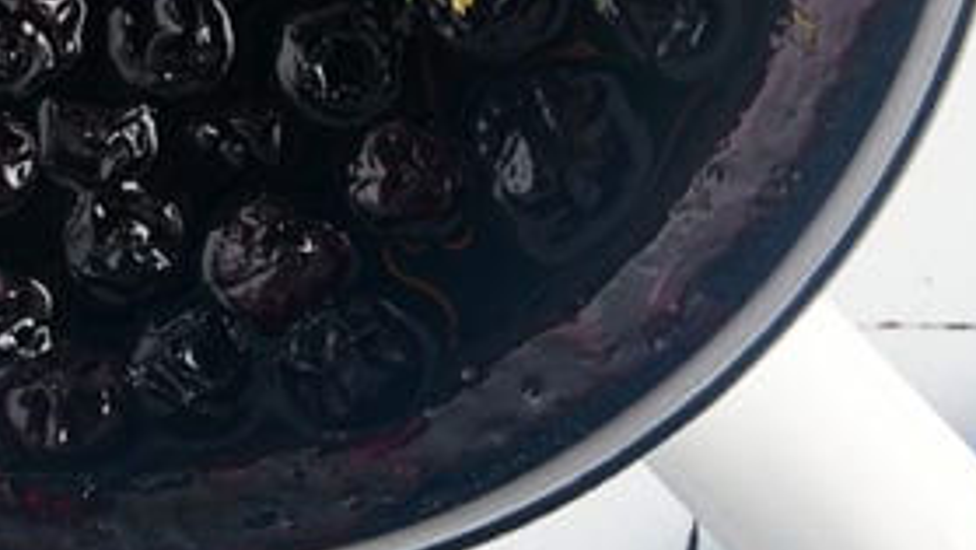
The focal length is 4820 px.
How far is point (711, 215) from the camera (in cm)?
48.5
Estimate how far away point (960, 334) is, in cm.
56.4
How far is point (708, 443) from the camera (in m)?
0.45
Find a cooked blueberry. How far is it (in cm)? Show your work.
Location: (557, 159)
Endpoints: (550, 68), (568, 260)
Apparent size = sqrt((568 - 550)^2 + (260 - 68)^2) = 193 px
True size ≈ 2.0 cm
Distance from the camera = focal length * true size / apparent size = 4820 * 2.0 / 193 = 49.9 cm
